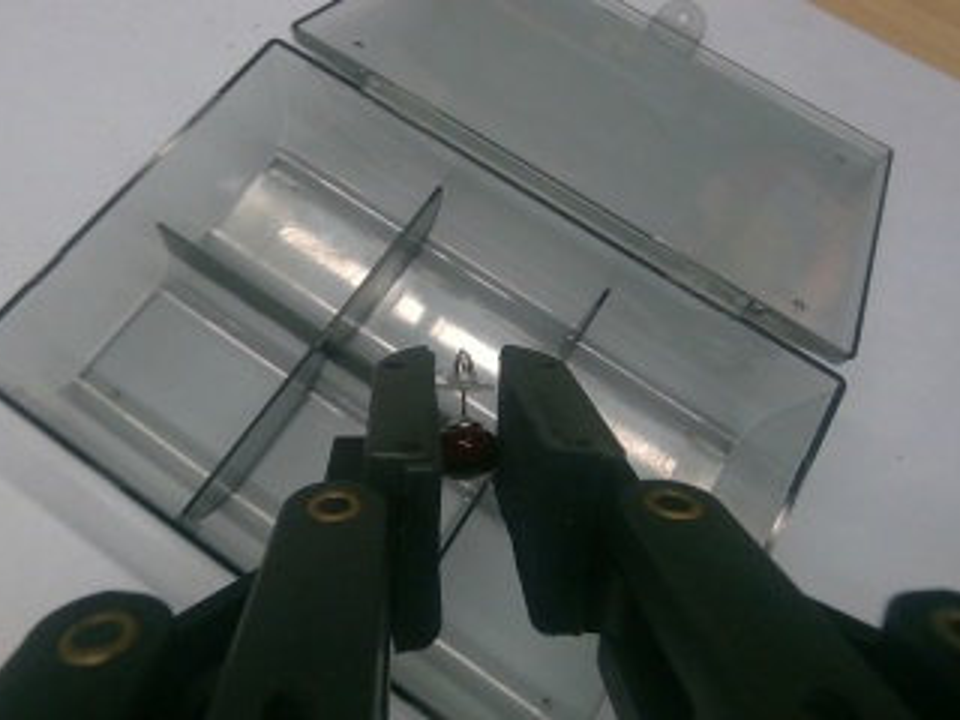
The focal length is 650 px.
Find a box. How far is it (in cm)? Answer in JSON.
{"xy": [649, 244], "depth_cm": 17.3}
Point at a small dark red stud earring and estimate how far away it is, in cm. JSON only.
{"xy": [469, 442], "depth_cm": 9.7}
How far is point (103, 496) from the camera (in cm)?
18.7
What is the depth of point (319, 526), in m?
0.07
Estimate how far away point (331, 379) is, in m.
0.20
